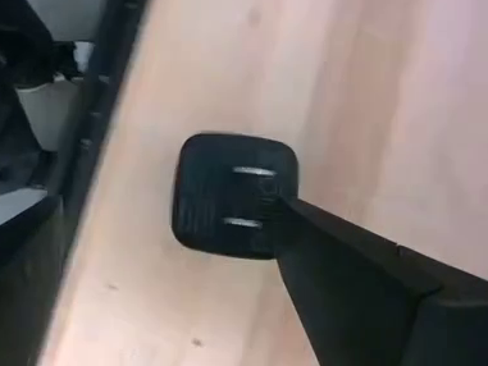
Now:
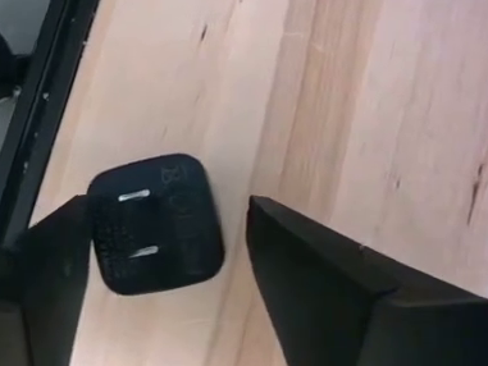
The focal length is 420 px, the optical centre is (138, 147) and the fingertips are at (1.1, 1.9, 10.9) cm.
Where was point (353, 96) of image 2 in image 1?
[402, 77]
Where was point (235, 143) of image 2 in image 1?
[282, 123]
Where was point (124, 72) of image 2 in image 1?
[180, 54]
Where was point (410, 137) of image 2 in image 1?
[457, 119]
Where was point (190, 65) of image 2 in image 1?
[242, 49]
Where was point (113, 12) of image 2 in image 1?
out of view
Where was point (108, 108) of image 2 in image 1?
[163, 89]
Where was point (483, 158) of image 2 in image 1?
out of view
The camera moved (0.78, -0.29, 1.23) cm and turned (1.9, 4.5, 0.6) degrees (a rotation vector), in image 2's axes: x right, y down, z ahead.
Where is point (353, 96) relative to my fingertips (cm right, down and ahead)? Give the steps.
In image 1: (402, 77)
Lens distortion: small
With the camera's turn undone = (402, 77) rotated by (-1.9, -4.5, -0.6) degrees = (356, 92)
Disparity in y = 92 − 96 = -4 px, too small to triangulate
Estimated depth ≈ 13.7 cm
Right of the camera = (x − centre x) × depth ÷ focal length = (353 − 138) × 13.7 ÷ 420 = 7.0 cm
Down from the camera = (y − centre y) × depth ÷ focal length = (96 − 147) × 13.7 ÷ 420 = -1.7 cm
Offset = (right, down, depth) − fingertips = (7.0, -1.7, 13.7) − (1.1, 1.9, 10.9) = (5.9, -3.6, 2.8) cm
Between the fingers? no
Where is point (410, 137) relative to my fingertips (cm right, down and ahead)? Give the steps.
In image 1: (457, 119)
Lens distortion: small
With the camera's turn undone = (457, 119) rotated by (-1.9, -4.5, -0.6) degrees = (407, 131)
Disparity in y = 131 − 137 = -6 px, too small to triangulate
Estimated depth ≈ 13.0 cm
Right of the camera = (x − centre x) × depth ÷ focal length = (410 − 138) × 13.0 ÷ 420 = 8.4 cm
Down from the camera = (y − centre y) × depth ÷ focal length = (137 − 147) × 13.0 ÷ 420 = -0.3 cm
Offset = (right, down, depth) − fingertips = (8.4, -0.3, 13.0) − (1.1, 1.9, 10.9) = (7.3, -2.2, 2.1) cm
Between the fingers? no
